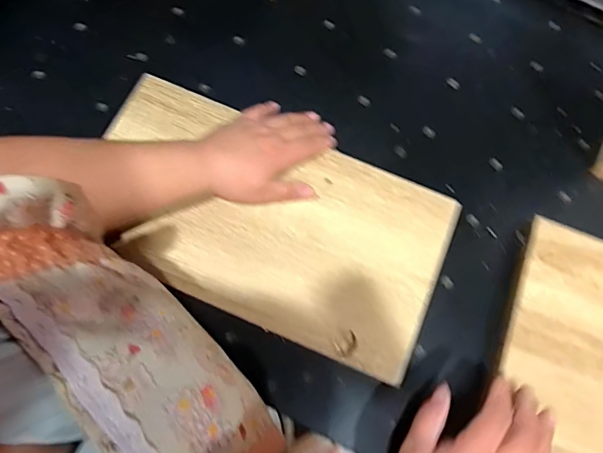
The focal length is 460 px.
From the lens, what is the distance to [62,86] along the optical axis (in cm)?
51.9

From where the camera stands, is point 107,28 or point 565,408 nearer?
point 565,408

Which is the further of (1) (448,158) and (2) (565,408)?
(1) (448,158)

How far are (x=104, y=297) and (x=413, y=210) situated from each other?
31.2 centimetres

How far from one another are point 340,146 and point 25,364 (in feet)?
1.182

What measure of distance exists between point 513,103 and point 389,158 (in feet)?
0.565

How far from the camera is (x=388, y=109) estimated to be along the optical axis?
526 millimetres

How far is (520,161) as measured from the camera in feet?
1.686

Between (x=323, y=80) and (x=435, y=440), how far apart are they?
1.295 feet

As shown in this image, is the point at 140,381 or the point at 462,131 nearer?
the point at 140,381

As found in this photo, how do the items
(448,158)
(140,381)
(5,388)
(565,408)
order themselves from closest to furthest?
(5,388) → (140,381) → (565,408) → (448,158)

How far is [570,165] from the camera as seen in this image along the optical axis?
511 millimetres

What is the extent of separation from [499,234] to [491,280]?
53mm

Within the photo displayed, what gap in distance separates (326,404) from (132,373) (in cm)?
23.9

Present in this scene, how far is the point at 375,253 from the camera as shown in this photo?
0.452 metres

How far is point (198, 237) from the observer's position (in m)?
0.455

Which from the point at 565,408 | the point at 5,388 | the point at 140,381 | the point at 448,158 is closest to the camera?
the point at 5,388

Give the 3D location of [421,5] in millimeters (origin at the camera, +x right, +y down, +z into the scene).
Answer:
(155, -283, 582)

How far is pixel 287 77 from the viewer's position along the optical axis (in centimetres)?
53.8

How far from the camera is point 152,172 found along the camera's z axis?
0.404m

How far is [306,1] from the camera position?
1.873 ft

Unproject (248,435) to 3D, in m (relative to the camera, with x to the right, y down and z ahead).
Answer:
(-0.030, 0.120, 0.264)

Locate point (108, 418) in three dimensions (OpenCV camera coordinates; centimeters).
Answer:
(-9.2, 9.1, 22.0)
